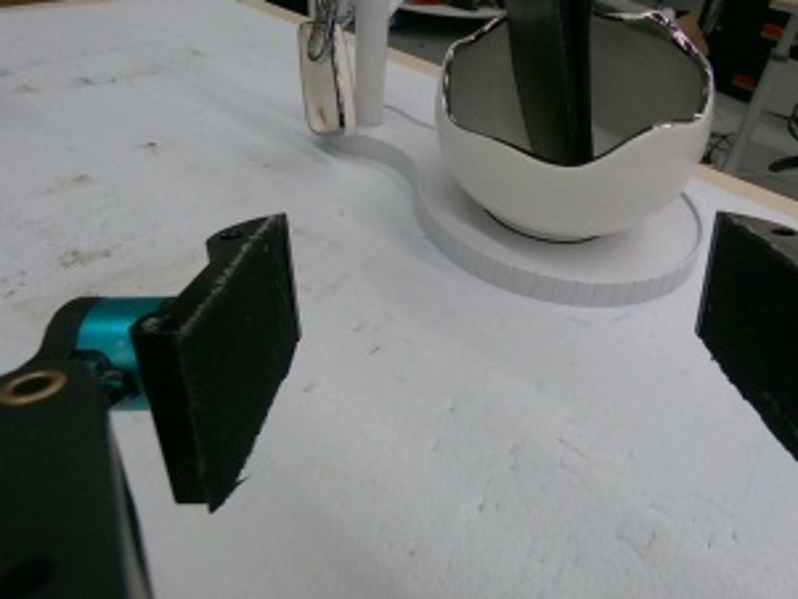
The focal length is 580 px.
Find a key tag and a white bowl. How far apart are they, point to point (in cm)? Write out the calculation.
Key tag: at (322, 51), depth ~ 34.1 cm
White bowl: at (560, 202), depth ~ 25.6 cm
Offset in the image plane ~ 16.1 cm
Depth offset = 34.1 - 25.6 = 8.5 cm
Straight-line distance = sqrt(offset in the image plane**2 + depth offset**2) = sqrt(16.1**2 + 8.5**2) = 18.2 cm
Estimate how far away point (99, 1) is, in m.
0.57
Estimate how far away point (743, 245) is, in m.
0.10
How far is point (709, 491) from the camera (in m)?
0.21
